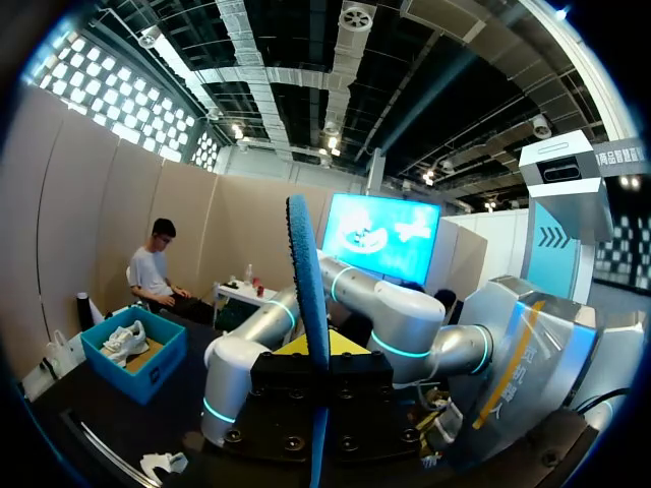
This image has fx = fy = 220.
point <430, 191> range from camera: 21.4 ft
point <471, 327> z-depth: 1.2 ft
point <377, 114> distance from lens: 14.7 ft
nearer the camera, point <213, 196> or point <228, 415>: Point <228, 415>
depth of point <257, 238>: 8.0 ft
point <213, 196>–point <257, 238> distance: 2.9 ft
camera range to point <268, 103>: 13.4 ft
